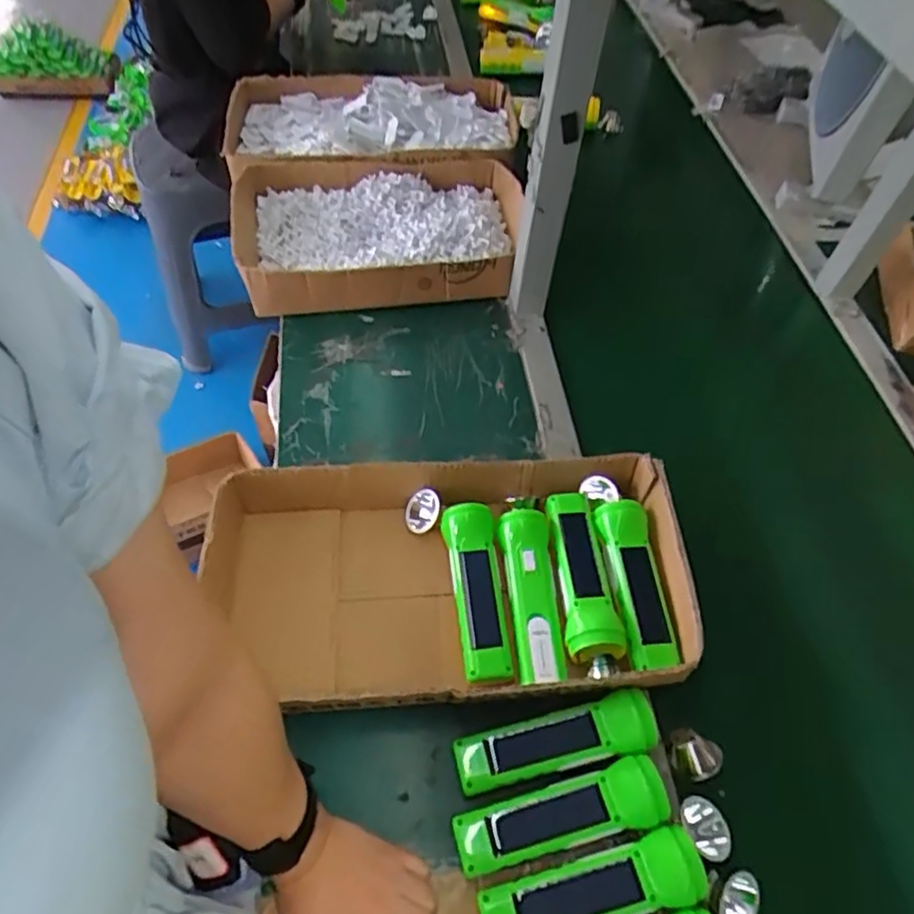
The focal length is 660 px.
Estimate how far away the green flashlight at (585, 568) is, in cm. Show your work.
Edges: (565, 493), (590, 663)
Real span ≈ 16.0 cm
Span in the image = √((590 − 565)² + (663 − 493)²) = 172 px
Depth = focal length × real span / span in the image = 660 × 16.0 / 172 = 61.4 cm
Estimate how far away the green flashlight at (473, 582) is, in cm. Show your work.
Edges: (464, 503), (488, 682)
Real span ≈ 16.9 cm
Span in the image = √((488 − 464)² + (682 − 503)²) = 181 px
Depth = focal length × real span / span in the image = 660 × 16.9 / 181 = 61.6 cm
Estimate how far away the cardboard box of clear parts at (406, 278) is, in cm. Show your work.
Edges: (230, 236), (518, 232)
Real span ≈ 39.5 cm
Span in the image = √((518 − 230)² + (236 − 232)²) = 288 px
Depth = focal length × real span / span in the image = 660 × 39.5 / 288 = 90.5 cm
